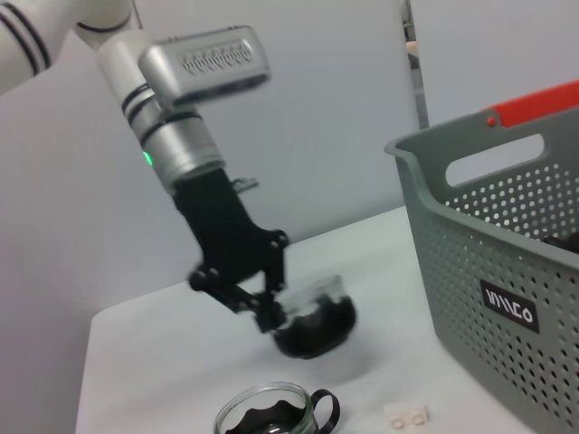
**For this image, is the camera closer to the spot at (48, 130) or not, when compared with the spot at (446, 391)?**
nope

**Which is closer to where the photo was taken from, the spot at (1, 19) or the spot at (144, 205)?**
the spot at (1, 19)

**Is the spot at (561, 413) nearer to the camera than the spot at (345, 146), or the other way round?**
the spot at (561, 413)

